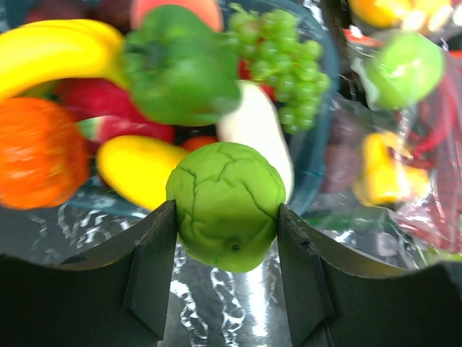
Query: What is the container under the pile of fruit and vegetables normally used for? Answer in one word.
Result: Holding
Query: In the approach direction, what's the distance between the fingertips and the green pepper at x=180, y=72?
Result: 83 mm
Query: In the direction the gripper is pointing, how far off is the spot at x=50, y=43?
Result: 110 mm
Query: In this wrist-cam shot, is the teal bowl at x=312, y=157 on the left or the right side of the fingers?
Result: right
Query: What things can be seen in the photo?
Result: Toy-like fruit and vegetables, a bowl-like container, clear plastic bag, gripper fingers, dark shiny surface
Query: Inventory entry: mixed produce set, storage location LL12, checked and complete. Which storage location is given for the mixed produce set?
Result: LL12
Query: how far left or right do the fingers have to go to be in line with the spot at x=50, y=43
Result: 123 mm left
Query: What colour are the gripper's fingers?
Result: Black
